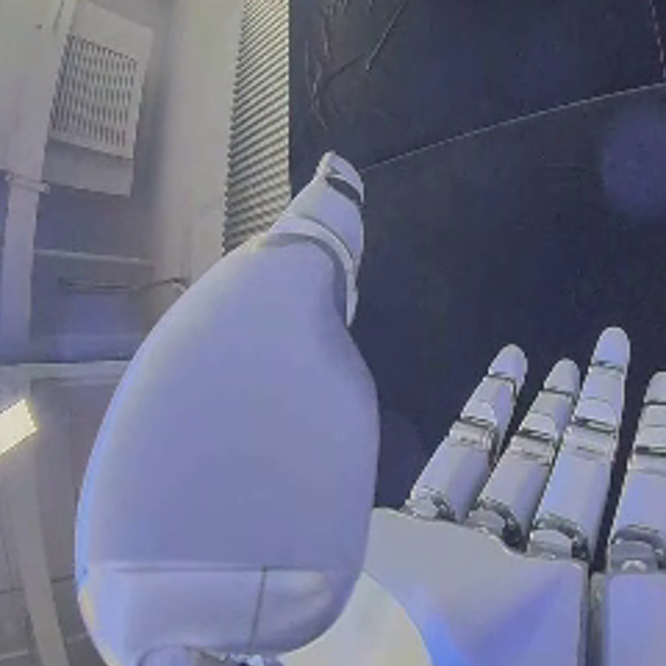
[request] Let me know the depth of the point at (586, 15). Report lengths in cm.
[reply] About 50.2 centimetres
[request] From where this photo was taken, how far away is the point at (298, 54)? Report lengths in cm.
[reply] About 116.8 centimetres
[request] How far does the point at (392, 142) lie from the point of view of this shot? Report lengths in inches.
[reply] About 34.0 inches
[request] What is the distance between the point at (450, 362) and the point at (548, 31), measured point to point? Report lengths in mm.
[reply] About 583 millimetres
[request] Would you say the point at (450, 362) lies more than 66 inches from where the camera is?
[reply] No
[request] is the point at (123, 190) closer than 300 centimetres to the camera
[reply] Yes
